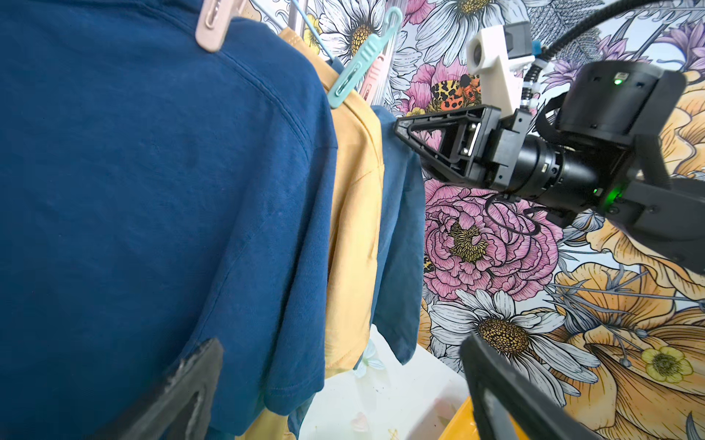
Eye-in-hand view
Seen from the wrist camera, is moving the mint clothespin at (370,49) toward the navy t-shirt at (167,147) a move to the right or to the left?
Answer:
Left
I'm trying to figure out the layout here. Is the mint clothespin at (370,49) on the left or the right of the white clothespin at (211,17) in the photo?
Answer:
Right
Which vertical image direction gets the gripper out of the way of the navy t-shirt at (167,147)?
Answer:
Down
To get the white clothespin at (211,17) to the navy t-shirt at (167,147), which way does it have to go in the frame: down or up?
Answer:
Down
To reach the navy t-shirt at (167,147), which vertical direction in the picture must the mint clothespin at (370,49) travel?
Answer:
Down
